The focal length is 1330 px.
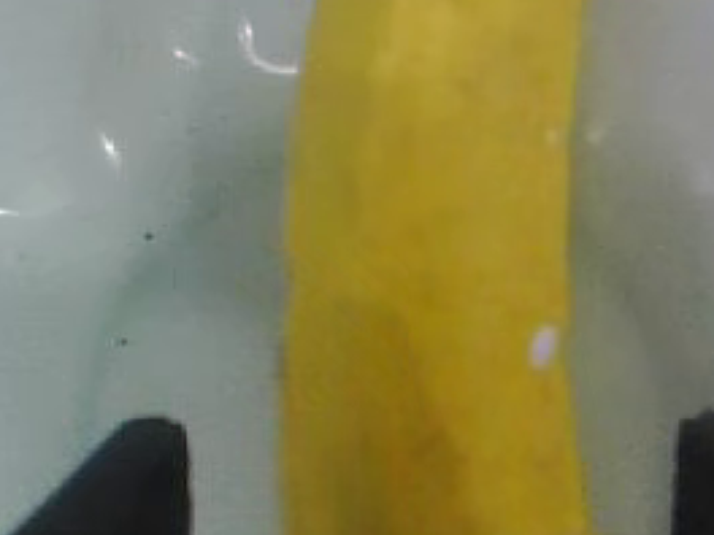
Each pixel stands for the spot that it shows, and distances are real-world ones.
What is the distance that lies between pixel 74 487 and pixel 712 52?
13.3cm

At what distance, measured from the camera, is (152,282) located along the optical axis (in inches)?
8.24

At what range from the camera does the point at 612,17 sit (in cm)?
20.3

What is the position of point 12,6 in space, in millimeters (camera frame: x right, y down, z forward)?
(-51, -38, 195)

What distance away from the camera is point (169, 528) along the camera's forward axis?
111 mm

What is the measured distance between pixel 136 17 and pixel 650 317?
9.2cm

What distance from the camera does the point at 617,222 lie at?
8.29 inches

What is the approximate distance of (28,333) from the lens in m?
0.20

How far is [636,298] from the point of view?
0.686ft

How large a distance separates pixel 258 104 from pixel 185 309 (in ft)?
0.11

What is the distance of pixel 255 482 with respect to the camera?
20.4 centimetres

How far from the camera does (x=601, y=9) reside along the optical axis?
0.667 ft

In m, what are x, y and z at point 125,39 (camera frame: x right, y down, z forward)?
(-0.035, -0.035, 0.201)

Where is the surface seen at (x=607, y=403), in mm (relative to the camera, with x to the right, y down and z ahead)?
(38, 21, 204)

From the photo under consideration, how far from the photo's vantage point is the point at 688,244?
20.7cm

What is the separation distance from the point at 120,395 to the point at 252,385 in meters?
0.02

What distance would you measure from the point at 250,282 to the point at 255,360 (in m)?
0.01

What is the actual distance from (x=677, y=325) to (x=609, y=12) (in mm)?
50
